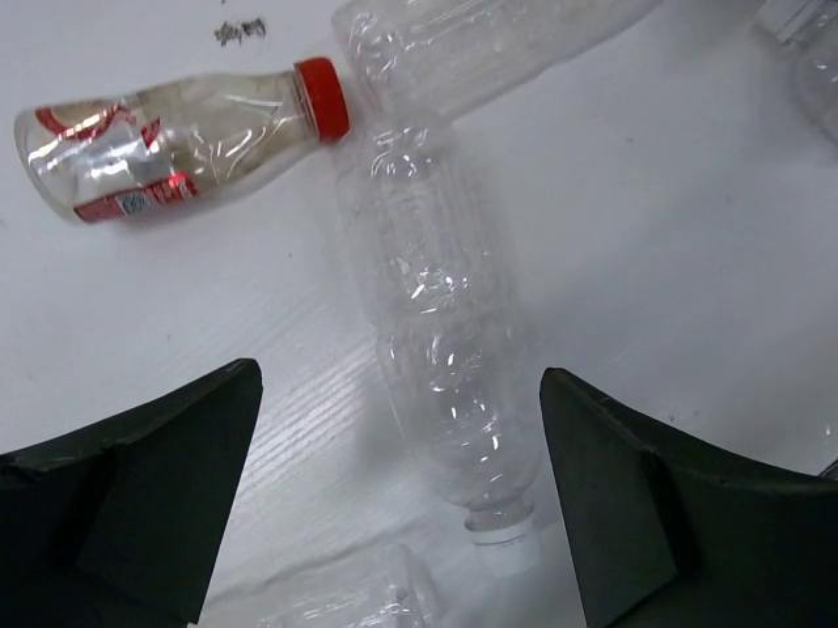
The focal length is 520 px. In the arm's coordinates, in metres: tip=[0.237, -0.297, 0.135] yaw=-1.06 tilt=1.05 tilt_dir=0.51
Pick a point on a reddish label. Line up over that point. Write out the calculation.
Reddish label: at (135, 202)
Going straight down, the gripper lands at: (407, 388)
Offset right in the picture ≈ -0.133 m
Offset up in the picture ≈ 0.087 m
Picture right, in the arm's axes = (cos(yaw), sin(yaw)) = (cos(-1.06), sin(-1.06)) = (0.489, -0.872)
Picture up, in the arm's axes = (-sin(yaw), cos(yaw)) = (0.872, 0.489)
Move = offset right × picture right + offset up × picture up = -0.133 × (0.489, -0.872) + 0.087 × (0.872, 0.489) = (0.011, 0.159) m
Goal = tip + move = (0.237, -0.297) + (0.011, 0.159) = (0.248, -0.138) m
Length of the move = √(0.011² + 0.159²) = 0.159 m
Lined up before the move (within 0.02 m)? 0.159 ≥ 0.02, so no
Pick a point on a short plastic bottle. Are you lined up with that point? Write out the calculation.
Short plastic bottle: at (164, 144)
Going straight down, the gripper lands at: (407, 388)
Offset right in the picture ≈ -0.114 m
Offset up in the picture ≈ 0.111 m
Picture right, in the arm's axes = (cos(yaw), sin(yaw)) = (cos(-1.06), sin(-1.06)) = (0.489, -0.872)
Picture up, in the arm's axes = (-sin(yaw), cos(yaw)) = (0.872, 0.489)
Move = offset right × picture right + offset up × picture up = -0.114 × (0.489, -0.872) + 0.111 × (0.872, 0.489) = (0.041, 0.154) m
Goal = tip + move = (0.237, -0.297) + (0.041, 0.154) = (0.278, -0.143) m
Length of the move = √(0.041² + 0.154²) = 0.159 m
Lined up (within 0.02 m)? 0.159 ≥ 0.02, so no
